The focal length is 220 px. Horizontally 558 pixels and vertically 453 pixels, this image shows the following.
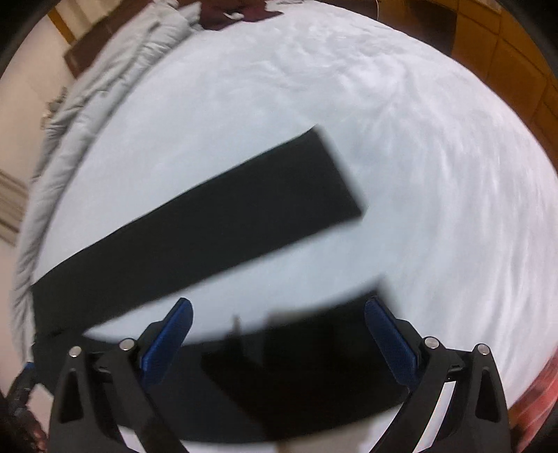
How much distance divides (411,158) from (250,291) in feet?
0.734

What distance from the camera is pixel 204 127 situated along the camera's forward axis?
0.315 meters

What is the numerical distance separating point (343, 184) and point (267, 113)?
0.170 m

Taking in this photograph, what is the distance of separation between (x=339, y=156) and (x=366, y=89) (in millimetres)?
150

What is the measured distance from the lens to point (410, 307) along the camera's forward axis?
15.1 centimetres

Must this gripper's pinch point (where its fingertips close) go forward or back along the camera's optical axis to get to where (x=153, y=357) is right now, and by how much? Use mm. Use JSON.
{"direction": "back", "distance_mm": 68}

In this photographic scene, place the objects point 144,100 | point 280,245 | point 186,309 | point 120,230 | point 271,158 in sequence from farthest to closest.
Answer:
point 144,100 → point 120,230 → point 271,158 → point 280,245 → point 186,309

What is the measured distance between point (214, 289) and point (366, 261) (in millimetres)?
150

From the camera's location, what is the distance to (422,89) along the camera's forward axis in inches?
8.67

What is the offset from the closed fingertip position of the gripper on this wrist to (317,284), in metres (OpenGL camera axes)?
(0.034, -0.005, -0.053)

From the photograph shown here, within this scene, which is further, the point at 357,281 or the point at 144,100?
the point at 144,100

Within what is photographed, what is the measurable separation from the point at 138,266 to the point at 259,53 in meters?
0.528

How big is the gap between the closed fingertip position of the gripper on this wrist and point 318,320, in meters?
0.065

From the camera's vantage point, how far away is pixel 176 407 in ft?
0.550

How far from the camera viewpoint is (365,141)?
0.215m

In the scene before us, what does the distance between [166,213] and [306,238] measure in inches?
7.68

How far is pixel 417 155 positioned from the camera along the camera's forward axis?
0.191 metres

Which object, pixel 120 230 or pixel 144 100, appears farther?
pixel 144 100

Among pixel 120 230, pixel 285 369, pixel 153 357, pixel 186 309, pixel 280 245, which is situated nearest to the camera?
pixel 153 357

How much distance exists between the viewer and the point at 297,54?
32.9 centimetres

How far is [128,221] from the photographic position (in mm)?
290

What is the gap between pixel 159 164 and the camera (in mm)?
316

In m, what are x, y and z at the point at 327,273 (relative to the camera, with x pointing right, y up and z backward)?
(0.044, -0.032, -0.183)

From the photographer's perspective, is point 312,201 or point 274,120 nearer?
point 312,201

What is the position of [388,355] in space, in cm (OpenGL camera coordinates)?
(5.1, -5.5, -7.8)

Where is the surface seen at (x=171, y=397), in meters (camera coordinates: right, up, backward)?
(-0.124, -0.187, -0.174)

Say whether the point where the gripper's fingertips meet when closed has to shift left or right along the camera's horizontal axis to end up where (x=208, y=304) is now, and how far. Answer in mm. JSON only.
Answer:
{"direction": "left", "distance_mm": 72}
